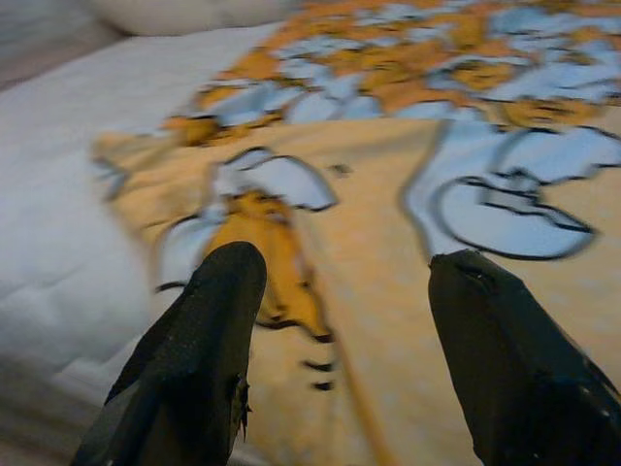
Q: What's the camera depth reading for the surface at (x=516, y=205) in m?
A: ~0.352 m
Q: Find the distance between the surface at (x=558, y=86) and the camera. Report lengths in m.
A: ~0.543 m
Q: Estimate the camera's range to the surface at (x=473, y=279). Report lengths in m.
A: ~0.082 m
Q: Based on this photo, what's the distance between the surface at (x=516, y=205) and the surface at (x=473, y=279) in m?
A: ~0.311 m
Q: For this photo, is the surface at (x=385, y=406) or the surface at (x=61, y=366) closer to the camera?
A: the surface at (x=385, y=406)
Q: The surface at (x=513, y=449): less than 0.04 m from camera?
A: no
